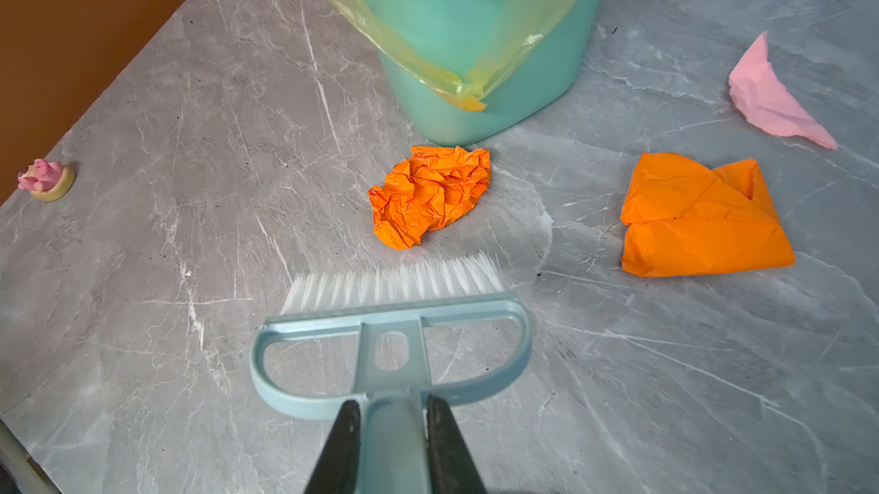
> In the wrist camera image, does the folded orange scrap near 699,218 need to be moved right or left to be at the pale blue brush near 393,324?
Left.
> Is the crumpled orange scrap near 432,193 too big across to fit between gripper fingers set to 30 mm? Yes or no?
Yes.
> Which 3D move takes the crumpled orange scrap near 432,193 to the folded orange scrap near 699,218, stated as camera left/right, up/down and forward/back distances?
189 mm to the right, 21 mm down, 75 mm back.
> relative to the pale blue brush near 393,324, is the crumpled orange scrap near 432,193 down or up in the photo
Up.
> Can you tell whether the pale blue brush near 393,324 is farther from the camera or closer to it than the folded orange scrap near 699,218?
Closer.
